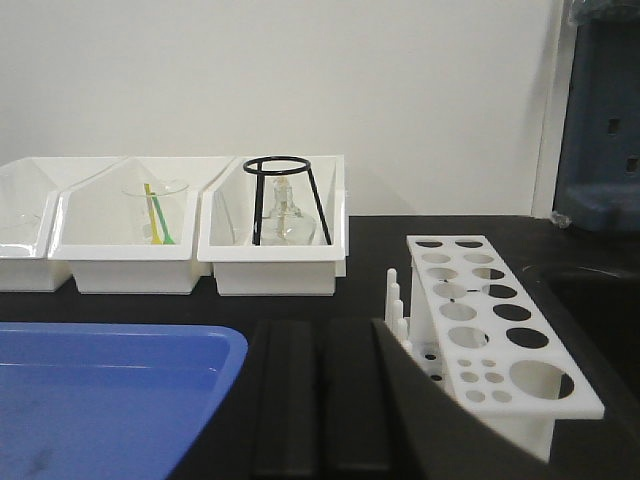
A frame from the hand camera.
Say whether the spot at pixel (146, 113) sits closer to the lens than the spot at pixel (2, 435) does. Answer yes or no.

No

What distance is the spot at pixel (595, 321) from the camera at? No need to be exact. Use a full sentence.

From the lens, the spot at pixel (595, 321) is about 592 millimeters away.

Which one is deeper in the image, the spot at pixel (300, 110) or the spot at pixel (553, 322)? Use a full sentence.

Checking the spot at pixel (553, 322) against the spot at pixel (300, 110), the farther from the camera turns out to be the spot at pixel (300, 110).

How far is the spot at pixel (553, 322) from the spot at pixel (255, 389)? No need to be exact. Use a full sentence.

The direct distance between the spot at pixel (553, 322) and the spot at pixel (255, 389) works out to 468 millimeters.

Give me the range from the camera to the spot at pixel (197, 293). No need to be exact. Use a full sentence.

Relative to the camera, the spot at pixel (197, 293) sits at a depth of 558 millimeters.

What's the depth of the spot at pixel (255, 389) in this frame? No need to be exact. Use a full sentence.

In this image, the depth of the spot at pixel (255, 389) is roughly 87 millimeters.

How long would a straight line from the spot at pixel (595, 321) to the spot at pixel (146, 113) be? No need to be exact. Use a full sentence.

The estimated distance from the spot at pixel (146, 113) to the spot at pixel (595, 321) is 679 millimeters.

